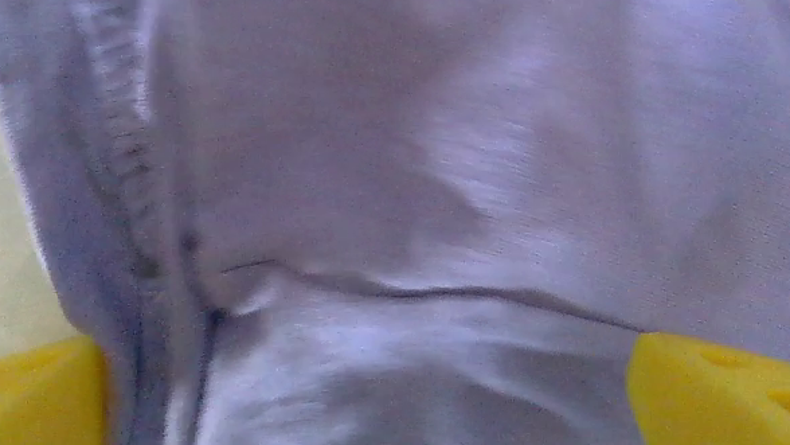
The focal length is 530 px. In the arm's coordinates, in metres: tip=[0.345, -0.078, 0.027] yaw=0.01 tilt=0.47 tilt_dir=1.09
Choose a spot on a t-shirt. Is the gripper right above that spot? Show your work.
T-shirt: at (461, 55)
Where the gripper would land: (365, 344)
Offset right in the image: about 0.021 m
Offset up in the image: about 0.057 m
Image right, in the arm's axes = (cos(yaw), sin(yaw)) = (cos(0.01), sin(0.01)) = (1.000, 0.010)
Image up, in the arm's axes = (-sin(yaw), cos(yaw)) = (-0.010, 1.000)
Move = offset right * image right + offset up * image up = 0.021 * (1.000, 0.010) + 0.057 * (-0.010, 1.000) = (0.020, 0.057) m
Target = tip + move = (0.345, -0.078) + (0.020, 0.057) = (0.365, -0.021) m
Distance to move = sqrt(0.020^2 + 0.057^2) = 0.060 m
Lined up (within 0.02 m)? 0.060 >= 0.02, so no
